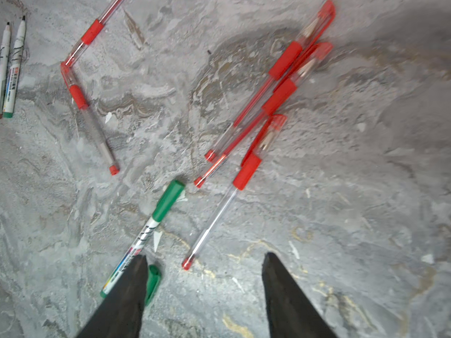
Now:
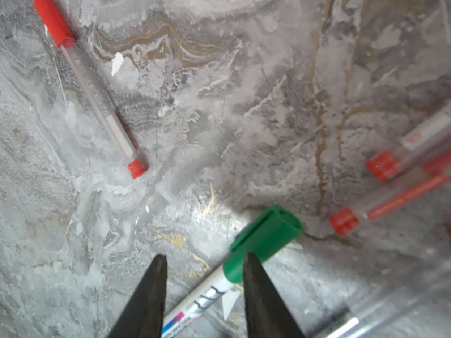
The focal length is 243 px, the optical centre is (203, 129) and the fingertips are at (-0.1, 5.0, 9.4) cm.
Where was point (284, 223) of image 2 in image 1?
[176, 186]
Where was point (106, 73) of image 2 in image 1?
[102, 122]
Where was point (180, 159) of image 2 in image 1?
[135, 163]
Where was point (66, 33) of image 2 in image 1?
[84, 102]
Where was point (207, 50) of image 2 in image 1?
[149, 111]
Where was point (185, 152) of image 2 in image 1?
[138, 159]
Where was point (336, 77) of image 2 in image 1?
[195, 121]
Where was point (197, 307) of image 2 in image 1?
[140, 241]
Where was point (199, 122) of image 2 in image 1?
[145, 143]
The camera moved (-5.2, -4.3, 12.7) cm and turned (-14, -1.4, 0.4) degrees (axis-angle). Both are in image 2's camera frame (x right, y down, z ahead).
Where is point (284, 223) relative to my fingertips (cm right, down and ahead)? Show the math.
In image 1: (176, 186)
Lens distortion: small
With the camera's turn undone = (176, 186) rotated by (14, 1.4, -0.4) degrees = (183, 126)
Shift in x = 183 − 284 = -101 px
Pixels from centre = 183 − 203 = -20 px
Depth = (focal length × move right − pixels from centre × move ahead) ÷ shift = (243 × (-5.2) − (-20) × 12.7) ÷ (-101) = (-1263.6 − (-254)) ÷ (-101) = -1009.6 ÷ (-101) = 10.0 cm
Right of the camera ≈ 3.3 cm
Down from the camera ≈ 3.6 cm
From the fingertips = (right, down, depth) − fingertips = (3.3, 3.6, 10.0) − (-0.1, 5.0, 9.4) = (3.4, -1.4, 0.6) cm
Would closing now pinch that exact spot? maybe
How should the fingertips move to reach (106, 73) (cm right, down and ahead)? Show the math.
In image 1: (102, 122)
Lens distortion: small, but non-square pixels can throw off triangulation
Depth by eye ≈ 13.8 cm
Right of the camera ≈ -5.5 cm
Down from the camera ≈ -3.0 cm
From the fingertips = (right, down, depth) − fingertips = (-5.5, -3.0, 13.8) − (-0.1, 5.0, 9.4) = (-5.4, -8.0, 4.4) cm
Would closing now pinch that exact spot? no
